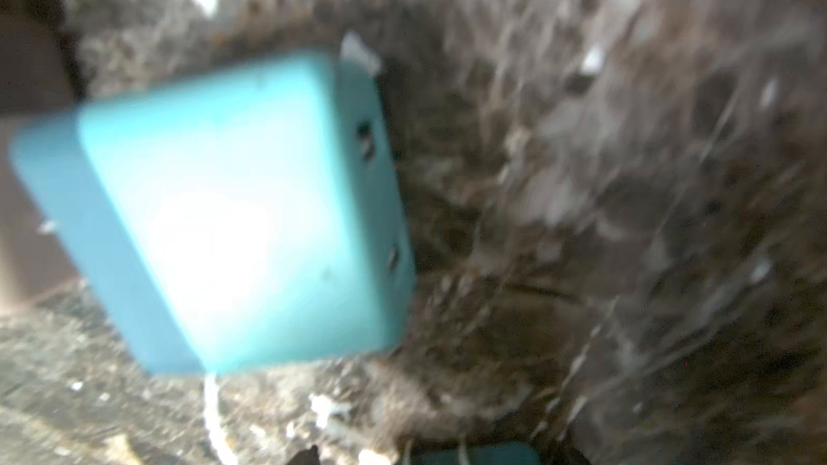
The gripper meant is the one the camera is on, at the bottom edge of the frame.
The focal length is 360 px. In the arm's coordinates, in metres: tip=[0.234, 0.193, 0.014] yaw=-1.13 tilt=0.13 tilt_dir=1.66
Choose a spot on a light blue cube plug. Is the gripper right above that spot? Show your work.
Light blue cube plug: at (235, 214)
Going straight down, the gripper lands at: (432, 463)
Offset right in the image ≈ -0.024 m
Offset up in the image ≈ 0.072 m
Image right, in the arm's axes = (cos(yaw), sin(yaw)) = (cos(-1.13), sin(-1.13)) = (0.427, -0.904)
Image up, in the arm's axes = (-sin(yaw), cos(yaw)) = (0.904, 0.427)
Move = offset right * image right + offset up * image up = -0.024 * (0.427, -0.904) + 0.072 * (0.904, 0.427) = (0.055, 0.052) m
New position = tip + move = (0.234, 0.193) + (0.055, 0.052) = (0.289, 0.245) m
Distance to move = sqrt(0.055^2 + 0.052^2) = 0.076 m
Lined up (within 0.02 m)? 0.076 >= 0.02, so no
